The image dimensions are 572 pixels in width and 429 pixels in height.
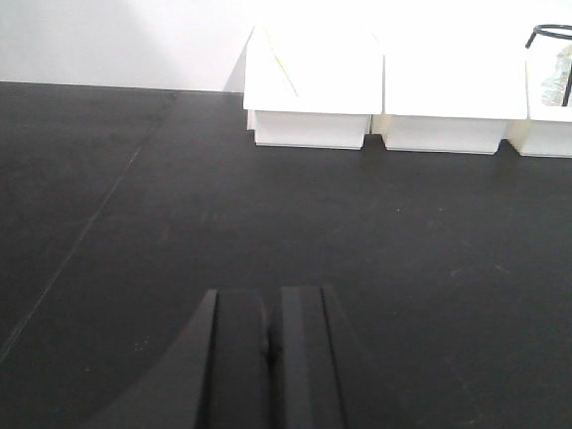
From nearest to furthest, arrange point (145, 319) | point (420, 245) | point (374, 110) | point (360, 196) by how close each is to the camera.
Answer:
point (145, 319)
point (420, 245)
point (360, 196)
point (374, 110)

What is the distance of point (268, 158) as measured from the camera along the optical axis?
0.561 m

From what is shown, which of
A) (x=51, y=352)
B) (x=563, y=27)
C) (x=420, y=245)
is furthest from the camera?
(x=563, y=27)

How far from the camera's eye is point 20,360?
0.986 ft

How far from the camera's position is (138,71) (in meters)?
0.763

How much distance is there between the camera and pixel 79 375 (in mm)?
293

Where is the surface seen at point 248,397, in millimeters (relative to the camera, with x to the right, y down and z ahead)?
(-6, 29, 79)

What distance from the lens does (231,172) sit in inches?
20.82

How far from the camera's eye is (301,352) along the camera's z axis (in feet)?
0.289

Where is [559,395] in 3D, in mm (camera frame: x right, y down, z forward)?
(162, 108, 301)

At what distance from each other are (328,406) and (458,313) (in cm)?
30.8

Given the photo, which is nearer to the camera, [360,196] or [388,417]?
[388,417]

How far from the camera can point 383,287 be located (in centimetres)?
37.6

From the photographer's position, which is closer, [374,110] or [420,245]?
[420,245]

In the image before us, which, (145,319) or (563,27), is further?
(563,27)

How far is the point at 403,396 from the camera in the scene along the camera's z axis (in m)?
0.289

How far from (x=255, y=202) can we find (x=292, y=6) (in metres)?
0.372

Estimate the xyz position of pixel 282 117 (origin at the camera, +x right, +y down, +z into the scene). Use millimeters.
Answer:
(-4, -113, 569)

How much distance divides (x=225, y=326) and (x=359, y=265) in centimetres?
31.0

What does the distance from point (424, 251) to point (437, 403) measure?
153 mm

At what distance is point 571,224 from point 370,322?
0.820ft

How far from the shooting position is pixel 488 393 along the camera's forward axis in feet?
0.981

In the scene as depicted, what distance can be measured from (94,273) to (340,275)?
190mm
